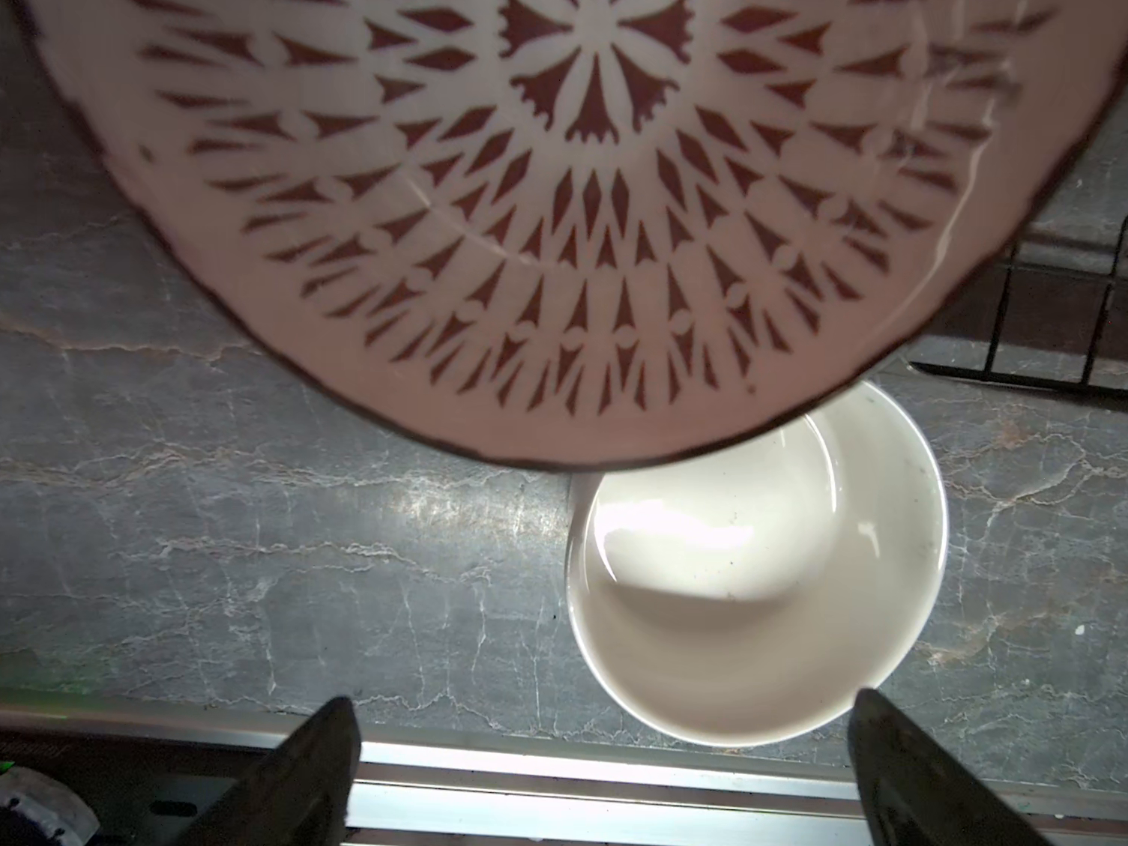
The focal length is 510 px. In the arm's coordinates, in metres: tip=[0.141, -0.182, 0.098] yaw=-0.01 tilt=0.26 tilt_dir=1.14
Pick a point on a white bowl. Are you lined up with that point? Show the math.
White bowl: at (754, 579)
Spot straight below the gripper: (579, 588)
Gap right in the image ≈ 0.068 m
Gap up in the image ≈ -0.022 m
Image right, in the arm's axes = (cos(yaw), sin(yaw)) = (cos(-0.01), sin(-0.01)) = (1.000, -0.010)
Image up, in the arm's axes = (-sin(yaw), cos(yaw)) = (0.010, 1.000)
Move = gap right × image right + gap up × image up = 0.068 × (1.000, -0.010) + (-0.022) × (0.010, 1.000) = (0.068, -0.023) m
New position = tip + move = (0.141, -0.182) + (0.068, -0.023) = (0.209, -0.205) m
Length of the move = √(0.068² + (-0.023)²) = 0.072 m
Lined up (within 0.02 m)? 0.072 ≥ 0.02, so no
